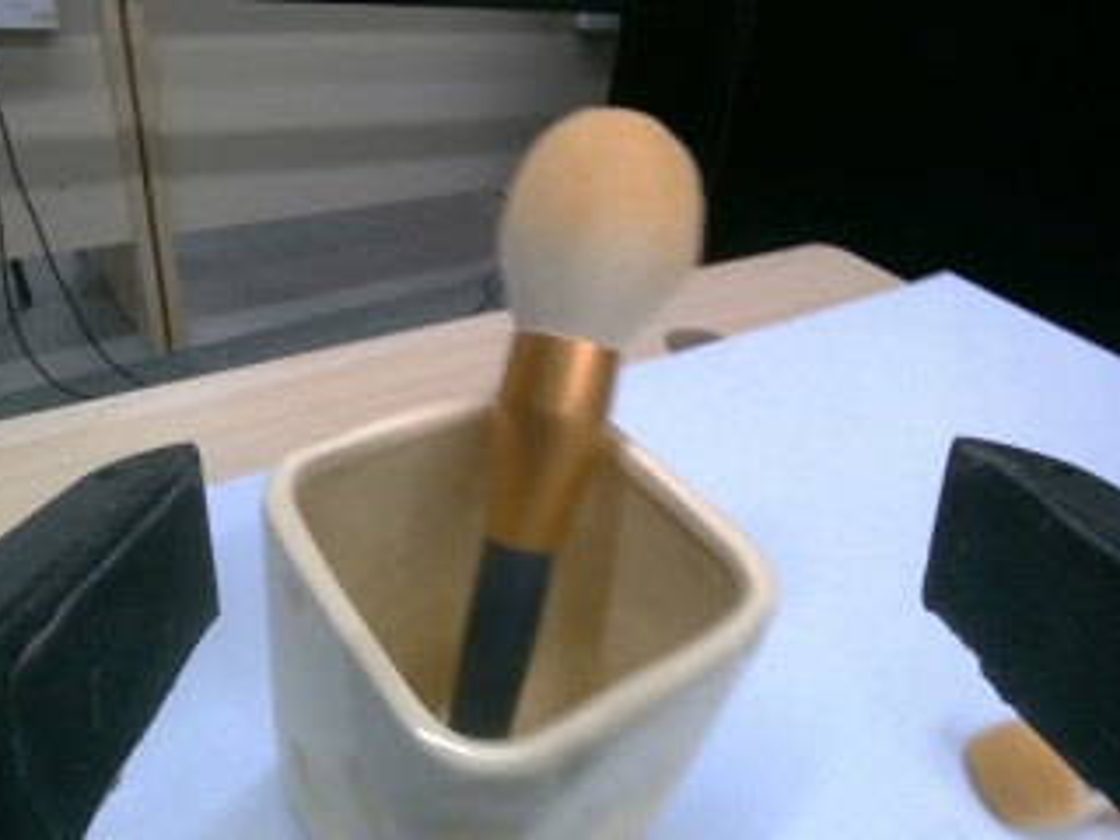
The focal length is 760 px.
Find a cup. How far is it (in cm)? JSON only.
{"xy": [659, 579], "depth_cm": 17.3}
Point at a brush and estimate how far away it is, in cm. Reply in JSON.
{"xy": [603, 211], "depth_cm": 14.7}
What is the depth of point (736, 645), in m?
0.14
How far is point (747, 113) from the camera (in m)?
1.33
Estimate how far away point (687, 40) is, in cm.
124.2
